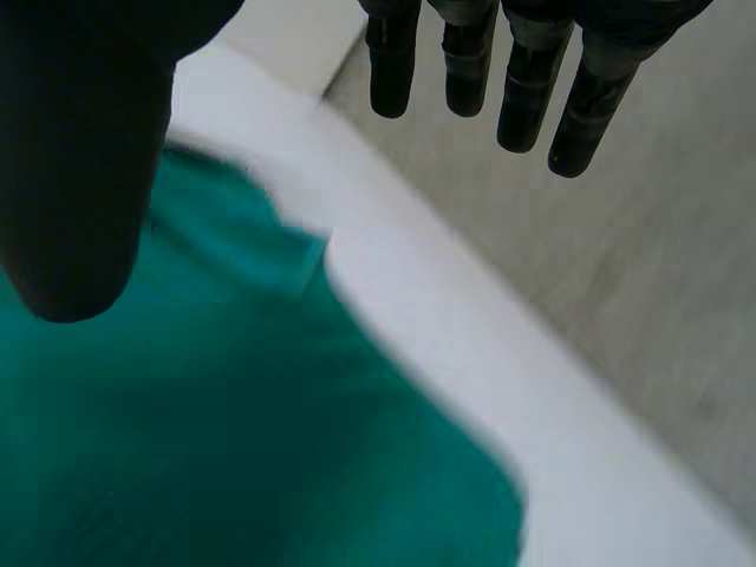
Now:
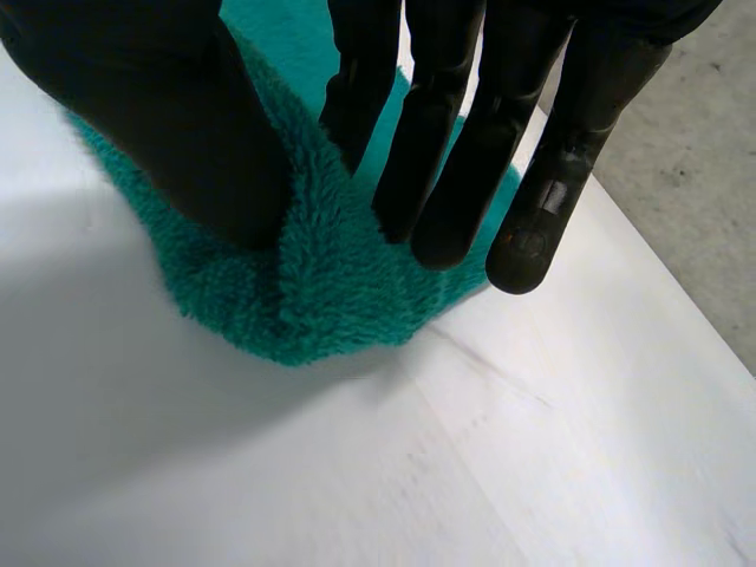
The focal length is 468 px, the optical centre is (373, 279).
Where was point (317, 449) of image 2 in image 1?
out of view
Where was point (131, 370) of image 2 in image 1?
out of view
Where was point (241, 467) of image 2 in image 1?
out of view
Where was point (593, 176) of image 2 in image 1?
[606, 424]
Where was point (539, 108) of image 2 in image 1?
[539, 349]
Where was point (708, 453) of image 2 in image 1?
out of view
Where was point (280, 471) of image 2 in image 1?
out of view
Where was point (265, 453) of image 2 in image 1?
out of view
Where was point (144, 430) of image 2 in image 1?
out of view
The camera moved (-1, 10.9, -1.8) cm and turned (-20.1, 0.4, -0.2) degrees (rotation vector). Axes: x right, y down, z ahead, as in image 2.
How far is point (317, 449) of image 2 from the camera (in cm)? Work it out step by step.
Same point in image 1: out of view, so can't triangulate
Depth ≈ 12.8 cm
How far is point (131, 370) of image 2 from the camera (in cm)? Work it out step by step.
Same point in image 1: out of view, so can't triangulate
Depth ≈ 10.9 cm
